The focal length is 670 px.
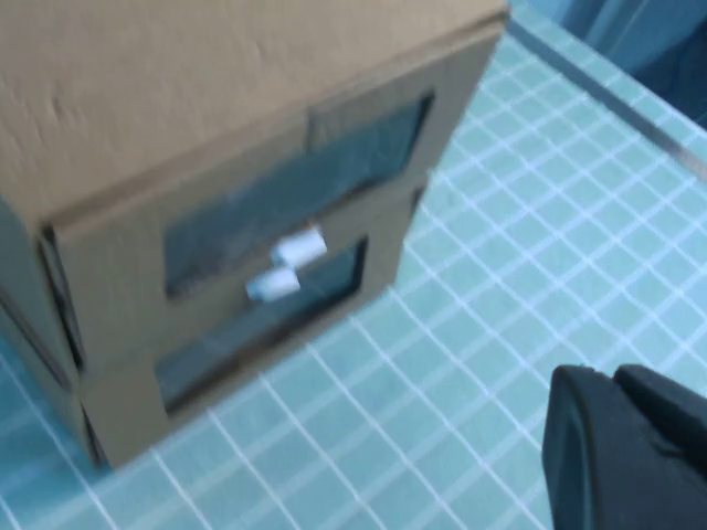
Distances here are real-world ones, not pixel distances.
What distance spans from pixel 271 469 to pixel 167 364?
130 millimetres

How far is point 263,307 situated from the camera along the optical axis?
44.0 centimetres

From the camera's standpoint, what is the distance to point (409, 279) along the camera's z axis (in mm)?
578

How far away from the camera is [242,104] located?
0.281m

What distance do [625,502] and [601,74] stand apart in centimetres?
78.9

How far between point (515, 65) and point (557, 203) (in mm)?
198

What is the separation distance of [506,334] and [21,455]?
0.376 m

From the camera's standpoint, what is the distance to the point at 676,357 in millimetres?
579

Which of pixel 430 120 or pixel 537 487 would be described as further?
pixel 537 487

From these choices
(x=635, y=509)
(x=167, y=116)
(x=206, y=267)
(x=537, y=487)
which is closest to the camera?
(x=635, y=509)

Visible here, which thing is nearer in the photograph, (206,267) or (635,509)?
(635,509)

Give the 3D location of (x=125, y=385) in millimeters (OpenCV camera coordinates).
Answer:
(-121, 61, 369)

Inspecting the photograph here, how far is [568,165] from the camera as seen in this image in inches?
27.07

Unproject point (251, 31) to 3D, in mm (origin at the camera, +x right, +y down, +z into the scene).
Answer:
(-43, -111, 308)

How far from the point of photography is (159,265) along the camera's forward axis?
296 millimetres

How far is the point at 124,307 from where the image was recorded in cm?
30.3

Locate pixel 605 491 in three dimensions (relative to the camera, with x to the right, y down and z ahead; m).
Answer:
(0.031, 0.026, 0.080)

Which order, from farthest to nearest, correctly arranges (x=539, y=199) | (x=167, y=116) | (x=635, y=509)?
(x=539, y=199), (x=167, y=116), (x=635, y=509)

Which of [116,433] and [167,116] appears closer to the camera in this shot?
[167,116]

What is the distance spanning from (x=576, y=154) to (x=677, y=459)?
2.156ft

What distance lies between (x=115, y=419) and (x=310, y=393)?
0.514 ft

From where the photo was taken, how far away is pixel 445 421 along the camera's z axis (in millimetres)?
513

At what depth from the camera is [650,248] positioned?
643 millimetres
